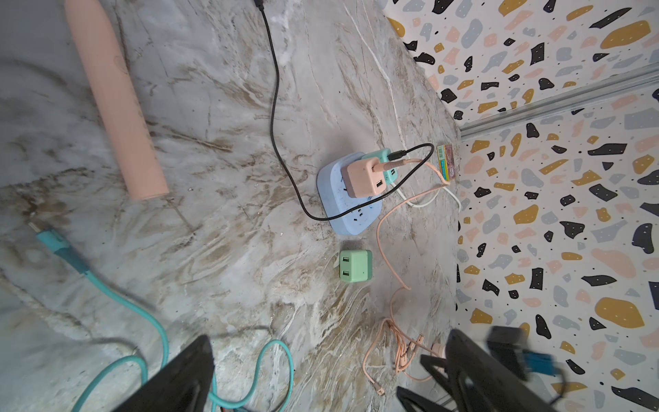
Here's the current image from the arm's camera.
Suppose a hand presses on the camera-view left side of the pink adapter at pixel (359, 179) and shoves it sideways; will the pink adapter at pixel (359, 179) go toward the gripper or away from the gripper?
away from the gripper
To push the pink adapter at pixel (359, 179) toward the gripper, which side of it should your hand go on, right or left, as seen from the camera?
right
